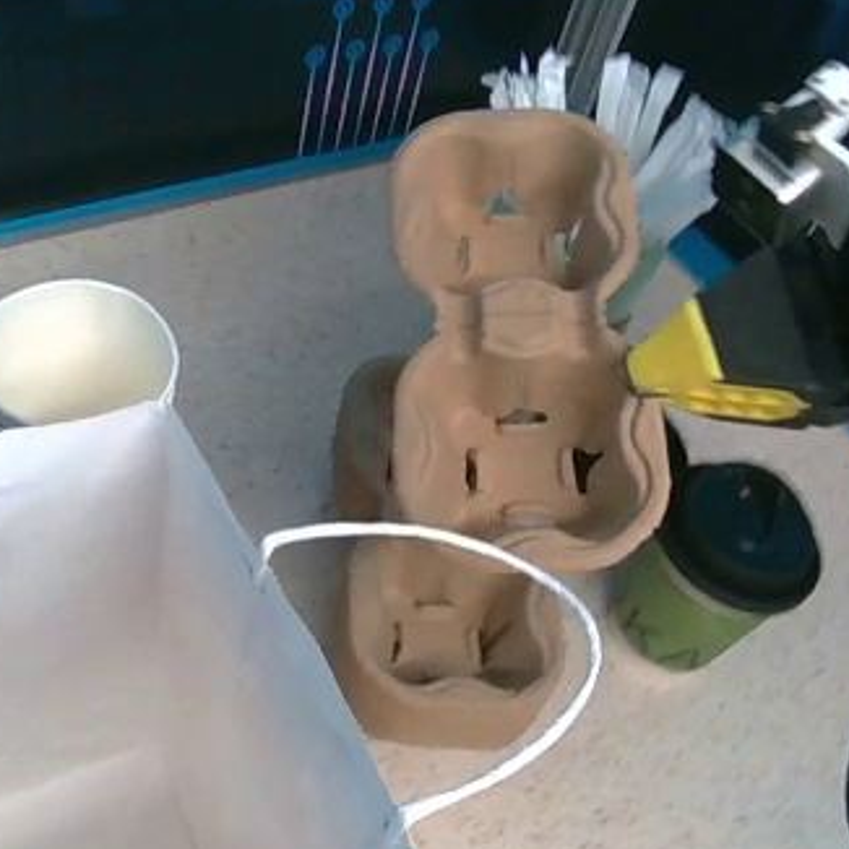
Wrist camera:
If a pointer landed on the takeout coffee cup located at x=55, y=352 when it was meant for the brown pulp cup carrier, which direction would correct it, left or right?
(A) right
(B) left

(A)

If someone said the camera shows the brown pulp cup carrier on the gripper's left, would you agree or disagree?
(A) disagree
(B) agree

(A)

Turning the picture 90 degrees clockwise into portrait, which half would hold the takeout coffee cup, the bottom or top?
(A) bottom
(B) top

(B)

